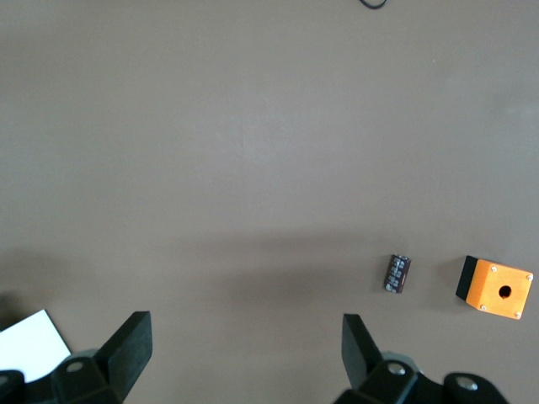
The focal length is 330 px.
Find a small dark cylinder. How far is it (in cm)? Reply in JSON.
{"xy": [397, 273], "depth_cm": 55.0}
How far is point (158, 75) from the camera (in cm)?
54.7
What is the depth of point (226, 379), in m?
0.595
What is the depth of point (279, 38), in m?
0.541
